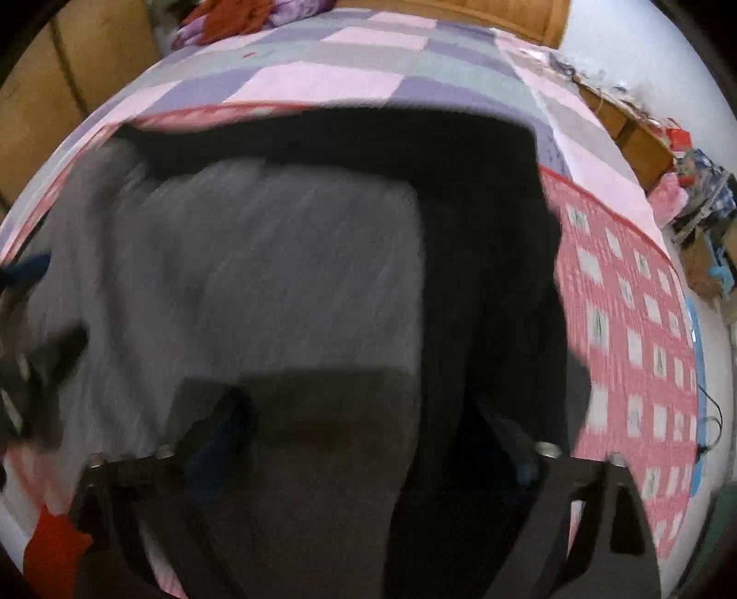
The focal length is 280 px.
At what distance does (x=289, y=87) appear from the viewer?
35.5 centimetres

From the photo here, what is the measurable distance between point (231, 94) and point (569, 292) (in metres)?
0.58

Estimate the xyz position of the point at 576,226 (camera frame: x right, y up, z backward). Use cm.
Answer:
(25.4, 9.9, -25.4)

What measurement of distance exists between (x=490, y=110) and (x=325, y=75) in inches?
11.60

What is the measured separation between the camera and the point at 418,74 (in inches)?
15.77

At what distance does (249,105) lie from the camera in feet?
1.06

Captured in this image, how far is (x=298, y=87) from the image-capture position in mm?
354

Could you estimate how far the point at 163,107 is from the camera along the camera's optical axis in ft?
1.21

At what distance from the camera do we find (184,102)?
363mm

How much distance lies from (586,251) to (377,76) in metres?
0.44

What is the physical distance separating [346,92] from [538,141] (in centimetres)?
31.4

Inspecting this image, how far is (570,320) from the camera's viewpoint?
20.1 centimetres

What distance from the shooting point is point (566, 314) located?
0.20 metres

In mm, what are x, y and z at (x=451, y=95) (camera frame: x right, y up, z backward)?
(154, 369, -365)

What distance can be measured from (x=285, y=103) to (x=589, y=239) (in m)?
0.44

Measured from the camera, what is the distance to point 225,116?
312 mm

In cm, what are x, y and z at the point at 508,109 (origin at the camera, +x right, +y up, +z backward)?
(27.1, 37.0, -37.3)
